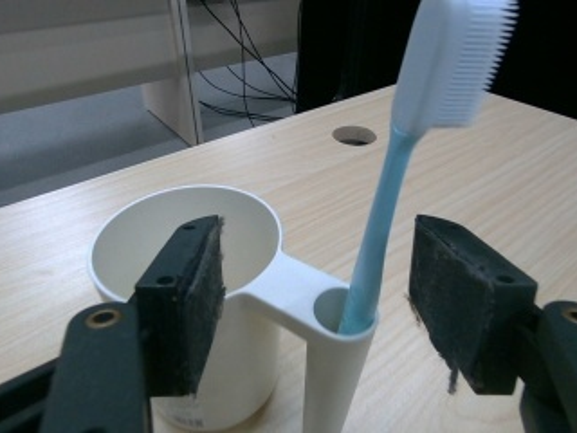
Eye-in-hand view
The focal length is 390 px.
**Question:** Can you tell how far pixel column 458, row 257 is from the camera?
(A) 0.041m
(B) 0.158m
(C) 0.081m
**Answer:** C

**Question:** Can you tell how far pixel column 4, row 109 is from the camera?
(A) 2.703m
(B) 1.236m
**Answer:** B

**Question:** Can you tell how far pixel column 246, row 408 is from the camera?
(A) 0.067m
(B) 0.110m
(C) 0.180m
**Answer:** C

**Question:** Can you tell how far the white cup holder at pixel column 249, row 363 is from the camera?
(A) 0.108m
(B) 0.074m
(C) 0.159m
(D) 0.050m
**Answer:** C

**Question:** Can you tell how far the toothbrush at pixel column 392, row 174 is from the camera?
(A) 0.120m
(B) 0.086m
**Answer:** B

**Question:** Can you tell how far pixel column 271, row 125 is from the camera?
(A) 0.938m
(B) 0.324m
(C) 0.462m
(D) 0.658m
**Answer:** C

